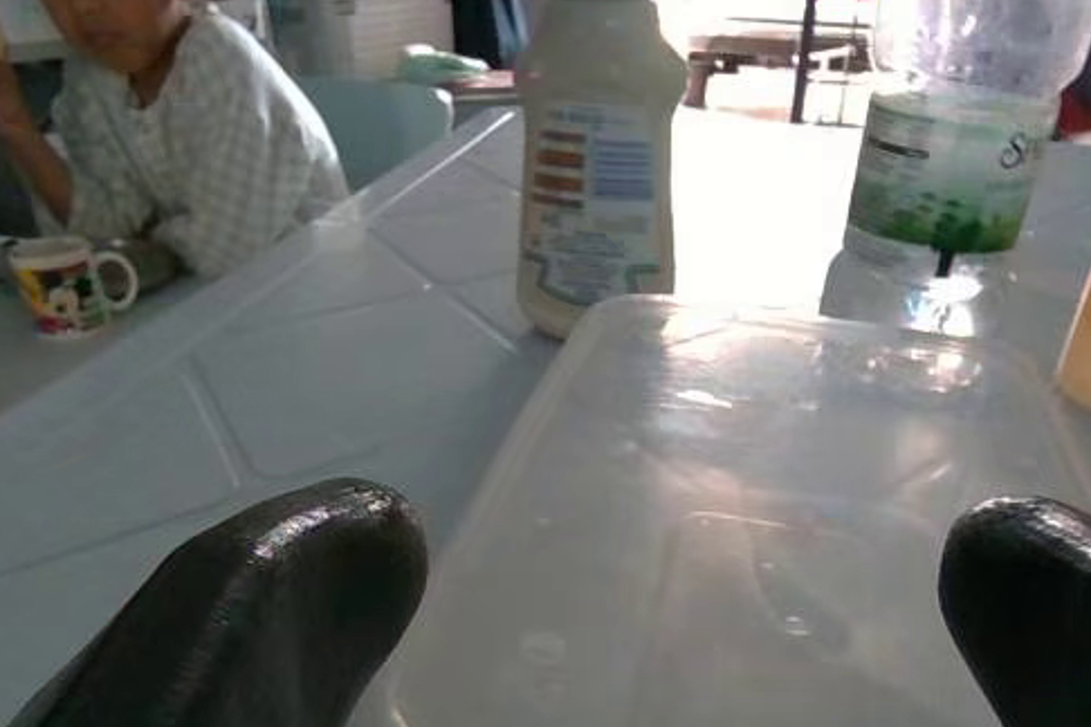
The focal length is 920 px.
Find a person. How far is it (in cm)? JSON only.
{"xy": [178, 124], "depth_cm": 107.7}
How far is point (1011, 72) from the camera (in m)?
0.27
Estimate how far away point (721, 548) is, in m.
0.23
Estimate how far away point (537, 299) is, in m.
0.34
